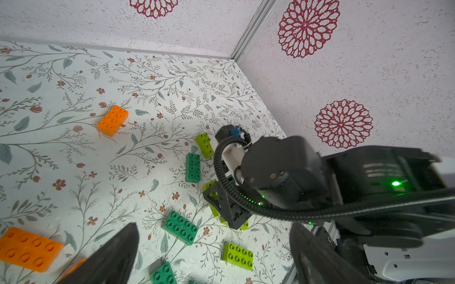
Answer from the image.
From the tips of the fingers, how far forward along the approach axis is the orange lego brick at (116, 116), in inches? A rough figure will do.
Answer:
11 inches
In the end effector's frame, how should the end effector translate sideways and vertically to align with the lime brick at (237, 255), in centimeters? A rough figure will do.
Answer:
right: 4 centimeters; down: 26 centimeters
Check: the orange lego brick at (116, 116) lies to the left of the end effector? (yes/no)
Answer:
yes
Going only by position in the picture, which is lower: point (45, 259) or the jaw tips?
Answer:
point (45, 259)
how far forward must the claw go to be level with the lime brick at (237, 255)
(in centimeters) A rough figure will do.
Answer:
13 centimeters
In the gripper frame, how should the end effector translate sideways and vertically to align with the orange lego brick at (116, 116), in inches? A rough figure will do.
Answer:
left: 9 inches; down: 1 inch
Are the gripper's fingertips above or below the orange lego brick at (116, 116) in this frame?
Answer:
below
